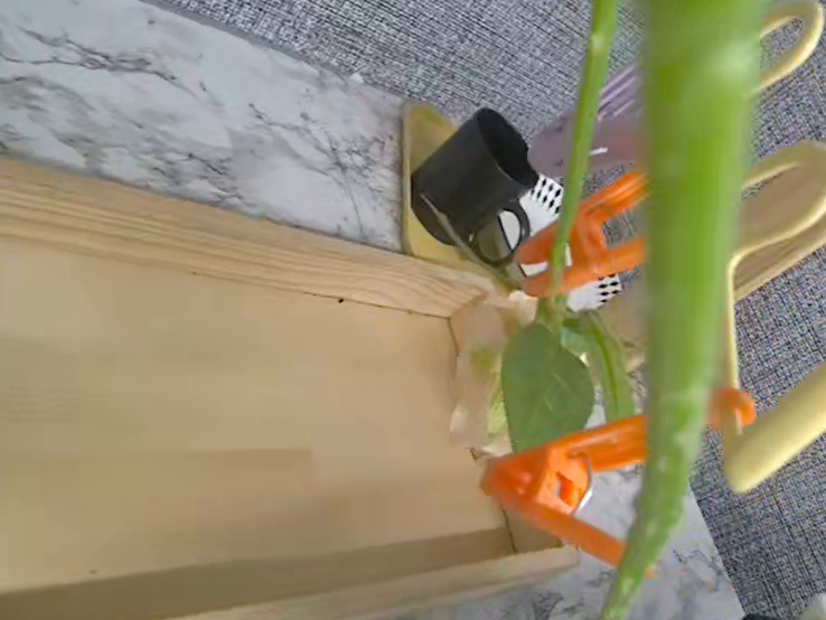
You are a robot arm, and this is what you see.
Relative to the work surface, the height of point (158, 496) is 0.0 cm.
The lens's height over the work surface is 38.2 cm.
